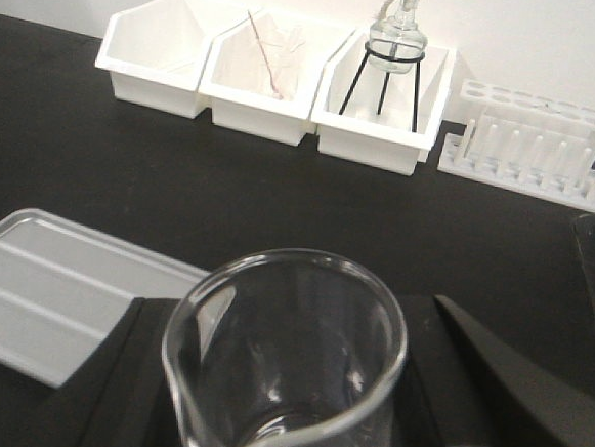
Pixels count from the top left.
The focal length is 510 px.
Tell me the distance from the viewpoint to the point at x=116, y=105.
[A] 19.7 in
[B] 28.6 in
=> [B] 28.6 in
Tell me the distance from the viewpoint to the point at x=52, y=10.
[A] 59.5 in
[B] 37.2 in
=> [B] 37.2 in
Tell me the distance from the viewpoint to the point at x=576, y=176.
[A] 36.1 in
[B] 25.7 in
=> [B] 25.7 in
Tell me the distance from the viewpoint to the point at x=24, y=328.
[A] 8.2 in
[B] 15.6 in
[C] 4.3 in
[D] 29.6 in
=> [B] 15.6 in
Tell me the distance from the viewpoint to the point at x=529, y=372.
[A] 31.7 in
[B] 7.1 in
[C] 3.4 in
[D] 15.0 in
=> [C] 3.4 in
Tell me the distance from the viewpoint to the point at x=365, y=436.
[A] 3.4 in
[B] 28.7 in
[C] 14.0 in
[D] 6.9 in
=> [A] 3.4 in
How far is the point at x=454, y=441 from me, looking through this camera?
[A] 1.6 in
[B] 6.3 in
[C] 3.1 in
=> [C] 3.1 in
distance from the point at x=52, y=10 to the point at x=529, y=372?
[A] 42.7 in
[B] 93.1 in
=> [A] 42.7 in
